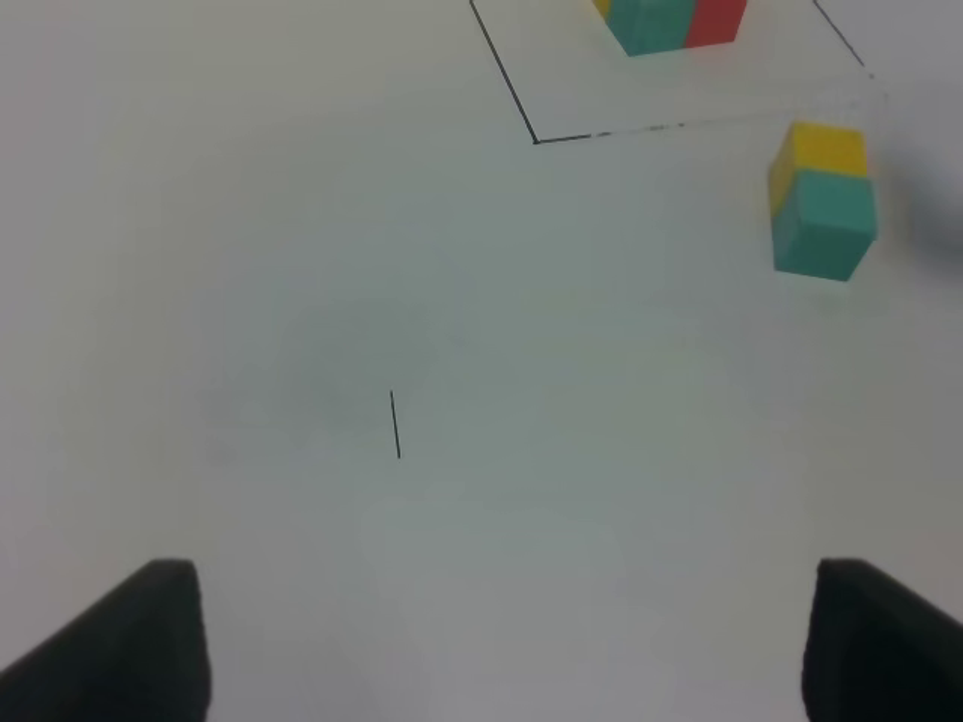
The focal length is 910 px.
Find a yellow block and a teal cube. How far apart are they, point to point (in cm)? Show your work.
Yellow block: at (814, 146), depth ≈ 49.4 cm
Teal cube: at (823, 226), depth ≈ 46.4 cm
Offset in the image plane ≈ 4.8 cm
Depth offset = 49.4 - 46.4 = 3.0 cm
Distance = sqrt(offset in the image plane^2 + depth offset^2) = sqrt(4.8^2 + 3.0^2) = 5.7 cm
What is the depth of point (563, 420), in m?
0.426
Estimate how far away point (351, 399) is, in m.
0.424
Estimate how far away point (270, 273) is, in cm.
46.5
